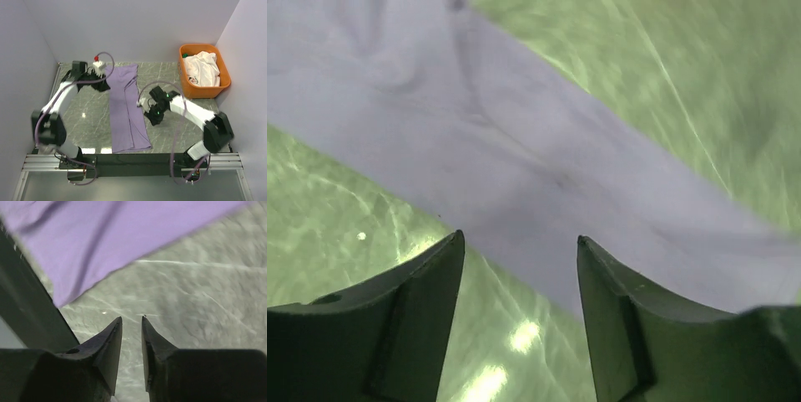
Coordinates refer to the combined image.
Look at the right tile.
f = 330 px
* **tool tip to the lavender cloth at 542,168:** 20 centimeters
